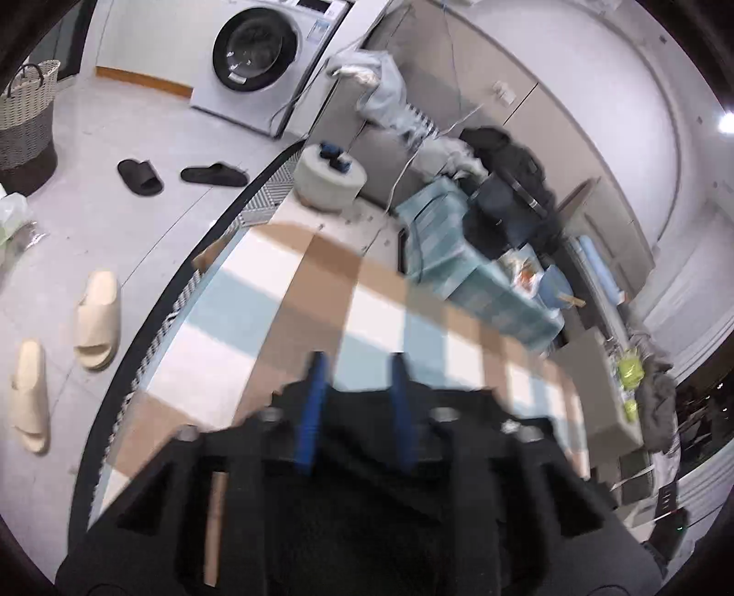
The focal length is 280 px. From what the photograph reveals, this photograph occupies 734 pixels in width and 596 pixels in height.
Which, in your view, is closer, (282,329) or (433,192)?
(282,329)

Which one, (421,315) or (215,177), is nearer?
(421,315)

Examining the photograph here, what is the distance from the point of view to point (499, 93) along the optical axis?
156.9 cm

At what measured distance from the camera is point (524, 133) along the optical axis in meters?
1.75

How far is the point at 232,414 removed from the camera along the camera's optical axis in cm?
18.7

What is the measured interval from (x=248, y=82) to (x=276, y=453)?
1.72 meters

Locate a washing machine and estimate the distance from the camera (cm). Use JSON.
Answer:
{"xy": [271, 60], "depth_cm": 113.0}

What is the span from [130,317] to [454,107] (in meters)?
2.16

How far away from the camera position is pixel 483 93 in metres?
1.60

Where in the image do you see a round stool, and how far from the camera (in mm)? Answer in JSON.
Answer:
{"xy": [328, 177], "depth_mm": 1093}

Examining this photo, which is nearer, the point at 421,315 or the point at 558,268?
the point at 421,315

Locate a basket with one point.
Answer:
(28, 124)

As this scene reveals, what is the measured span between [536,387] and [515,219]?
730 mm

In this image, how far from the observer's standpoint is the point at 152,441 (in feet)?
0.46

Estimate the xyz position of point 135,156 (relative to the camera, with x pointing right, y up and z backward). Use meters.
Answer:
(-1.024, 0.616, -0.889)

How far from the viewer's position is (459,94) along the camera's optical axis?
61.74 inches

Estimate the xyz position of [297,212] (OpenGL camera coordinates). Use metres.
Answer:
(-0.255, 0.327, -1.142)

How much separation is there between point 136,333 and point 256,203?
712 millimetres

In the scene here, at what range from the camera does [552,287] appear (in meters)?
0.89

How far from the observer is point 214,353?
8.17 inches
